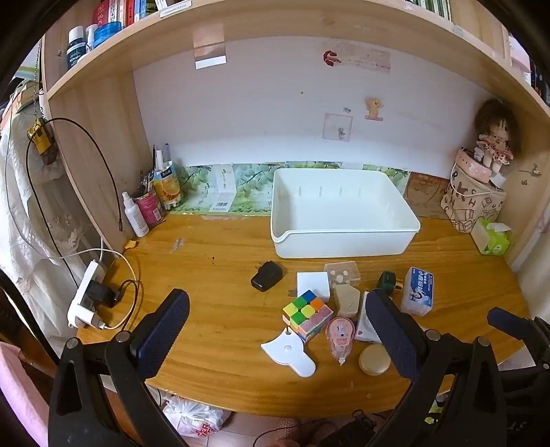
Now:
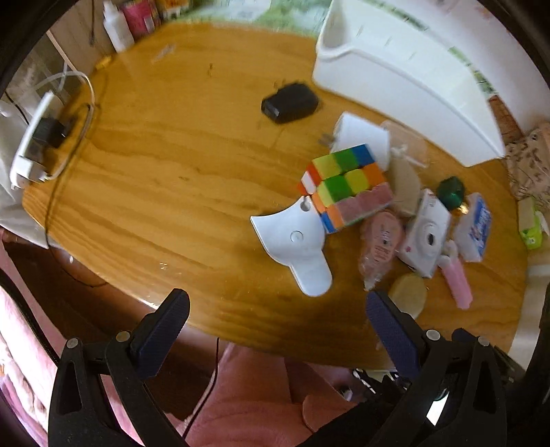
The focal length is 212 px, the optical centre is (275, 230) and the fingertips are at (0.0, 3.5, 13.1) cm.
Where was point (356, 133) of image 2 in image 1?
[307, 283]
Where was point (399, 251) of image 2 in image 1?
[354, 336]
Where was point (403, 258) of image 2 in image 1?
[360, 338]
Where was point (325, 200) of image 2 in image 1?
[295, 326]
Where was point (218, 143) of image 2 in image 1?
[232, 310]
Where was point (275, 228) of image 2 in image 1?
[274, 347]
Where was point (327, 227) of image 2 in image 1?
[303, 339]
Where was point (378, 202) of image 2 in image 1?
[322, 316]
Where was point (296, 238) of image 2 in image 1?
[287, 349]
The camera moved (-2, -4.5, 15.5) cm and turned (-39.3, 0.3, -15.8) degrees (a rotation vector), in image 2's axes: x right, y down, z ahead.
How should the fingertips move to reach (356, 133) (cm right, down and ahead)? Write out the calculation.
Match in image 1: (307, 283)
Lens distortion: too large to triangulate
Depth ≈ 18.1 cm
Right of the camera ≈ 8.0 cm
Down from the camera ≈ -9.4 cm
From the fingertips = (right, down, depth) - fingertips = (8.0, -9.4, 18.1) - (0.0, 3.5, 13.1) = (8.0, -12.9, 5.0) cm
Between the fingers? no
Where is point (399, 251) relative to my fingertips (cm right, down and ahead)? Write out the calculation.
Match in image 1: (354, 336)
Lens distortion: too large to triangulate
Depth ≈ 18.6 cm
Right of the camera ≈ 12.5 cm
Down from the camera ≈ 2.1 cm
From the fingertips = (right, down, depth) - fingertips = (12.5, 2.1, 18.6) - (0.0, 3.5, 13.1) = (12.5, -1.4, 5.5) cm
Between the fingers? no
